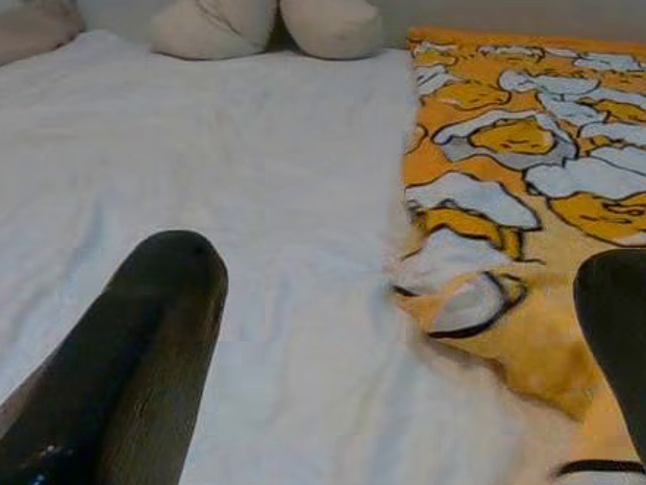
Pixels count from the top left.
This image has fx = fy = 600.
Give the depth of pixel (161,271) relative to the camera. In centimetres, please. 8.7 cm
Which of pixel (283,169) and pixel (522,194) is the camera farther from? Pixel (283,169)
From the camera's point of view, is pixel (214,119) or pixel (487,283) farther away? Pixel (214,119)
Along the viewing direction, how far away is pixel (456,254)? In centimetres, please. 43.6 cm
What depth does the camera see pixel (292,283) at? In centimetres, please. 47.2 cm
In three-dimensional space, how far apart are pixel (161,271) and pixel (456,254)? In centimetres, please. 37.0 cm
